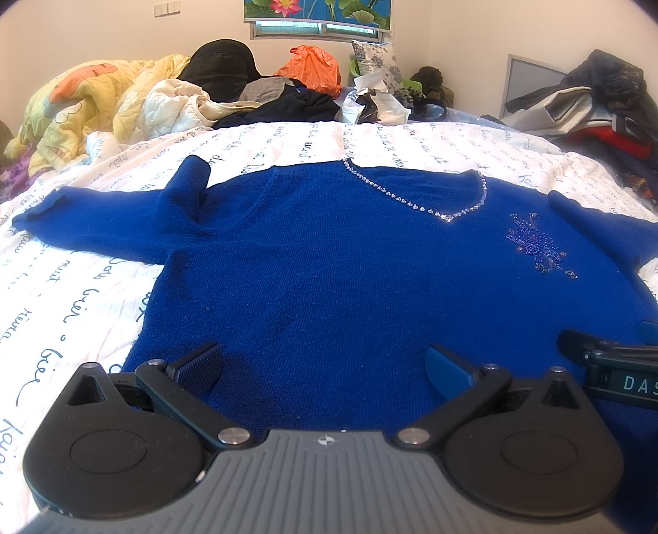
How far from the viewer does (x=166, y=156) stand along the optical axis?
0.440 metres

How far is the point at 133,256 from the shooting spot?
21.6cm

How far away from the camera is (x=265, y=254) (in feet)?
0.699

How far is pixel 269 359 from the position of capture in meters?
0.147

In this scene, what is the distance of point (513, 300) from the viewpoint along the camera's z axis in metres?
0.177

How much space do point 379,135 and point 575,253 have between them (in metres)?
0.405

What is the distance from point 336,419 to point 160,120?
0.749m

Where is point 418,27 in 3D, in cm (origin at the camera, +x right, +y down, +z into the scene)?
(84.2, -231.7, 204.5)

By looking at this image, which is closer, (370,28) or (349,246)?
(349,246)

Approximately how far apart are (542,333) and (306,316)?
5.72 inches

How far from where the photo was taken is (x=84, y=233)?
23.6cm

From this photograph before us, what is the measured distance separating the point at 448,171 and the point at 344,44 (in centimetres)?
228.0

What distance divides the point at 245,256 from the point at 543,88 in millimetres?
2245

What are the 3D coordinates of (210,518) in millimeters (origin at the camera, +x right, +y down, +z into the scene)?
(-19, 39, 37)

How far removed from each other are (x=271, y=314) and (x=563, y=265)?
9.61 inches

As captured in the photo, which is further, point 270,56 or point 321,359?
point 270,56

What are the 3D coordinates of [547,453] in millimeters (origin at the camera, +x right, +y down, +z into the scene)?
(47, 37, 45)

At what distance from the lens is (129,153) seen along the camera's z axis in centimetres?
43.3

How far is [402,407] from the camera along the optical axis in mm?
126

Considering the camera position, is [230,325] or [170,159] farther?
[170,159]

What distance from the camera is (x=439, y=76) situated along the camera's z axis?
2.256 metres

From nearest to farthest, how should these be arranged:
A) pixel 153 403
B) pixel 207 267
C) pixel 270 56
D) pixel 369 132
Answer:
pixel 153 403 → pixel 207 267 → pixel 369 132 → pixel 270 56

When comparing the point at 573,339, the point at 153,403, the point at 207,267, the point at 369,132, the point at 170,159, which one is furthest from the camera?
the point at 369,132
